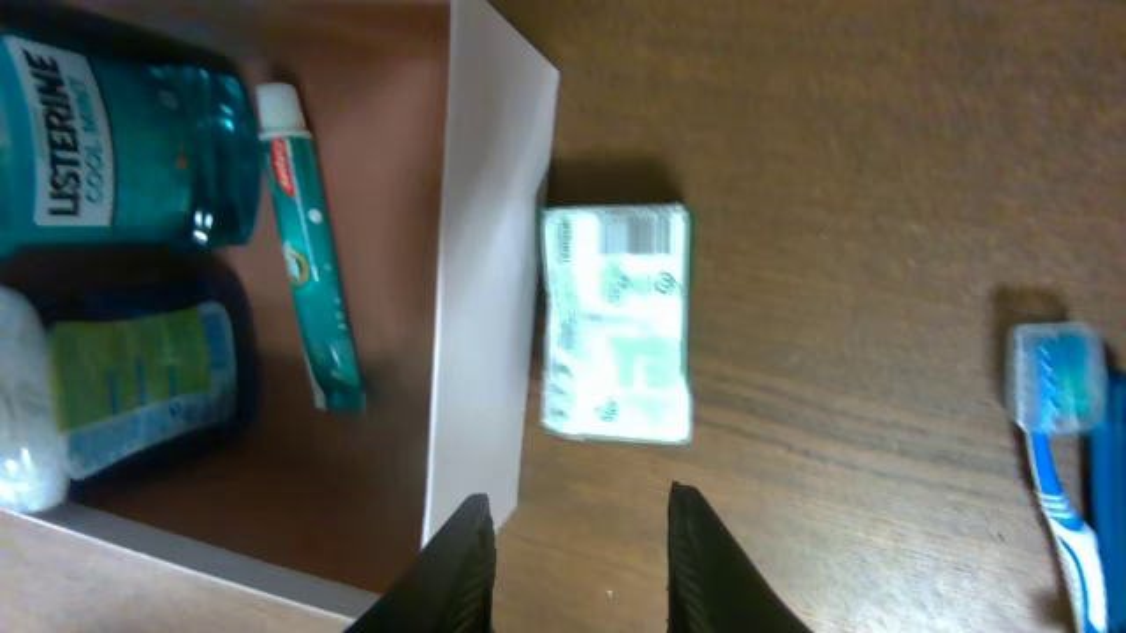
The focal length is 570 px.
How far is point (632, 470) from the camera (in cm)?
24.6
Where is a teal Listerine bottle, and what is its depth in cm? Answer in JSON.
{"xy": [131, 155], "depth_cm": 20.9}
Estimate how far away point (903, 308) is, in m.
0.209
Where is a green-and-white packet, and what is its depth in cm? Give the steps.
Location: (616, 247)
Edges: (616, 206), (616, 438)
Apparent size = 438 - 206 = 232 px
Actual size ≈ 8.6 cm
Depth = focal length × actual size / apparent size = 570 × 8.6 / 232 = 21.1 cm
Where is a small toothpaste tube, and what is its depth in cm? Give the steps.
Location: (287, 139)
Edges: (275, 84), (341, 410)
Apparent size = √((341 - 275)² + (410 - 84)²) = 333 px
Actual size ≈ 15.0 cm
Depth = focal length × actual size / apparent size = 570 × 15.0 / 333 = 25.7 cm
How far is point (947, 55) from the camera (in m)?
0.195
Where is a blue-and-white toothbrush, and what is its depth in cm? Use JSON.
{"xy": [1058, 357], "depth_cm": 18.8}
